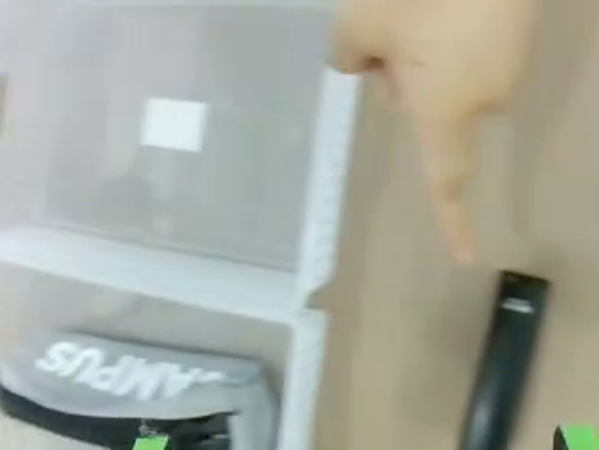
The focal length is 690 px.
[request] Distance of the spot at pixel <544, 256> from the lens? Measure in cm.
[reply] It's about 41.1 centimeters away.
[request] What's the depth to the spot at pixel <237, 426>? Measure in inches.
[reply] Depth: 16.6 inches.
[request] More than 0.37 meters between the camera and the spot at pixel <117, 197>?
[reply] Yes
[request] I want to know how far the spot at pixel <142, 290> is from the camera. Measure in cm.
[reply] The spot at pixel <142, 290> sits about 43.6 centimeters away.
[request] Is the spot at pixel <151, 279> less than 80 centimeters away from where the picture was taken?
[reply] Yes
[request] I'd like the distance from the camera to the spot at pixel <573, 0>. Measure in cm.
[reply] About 39.6 centimeters from the camera.
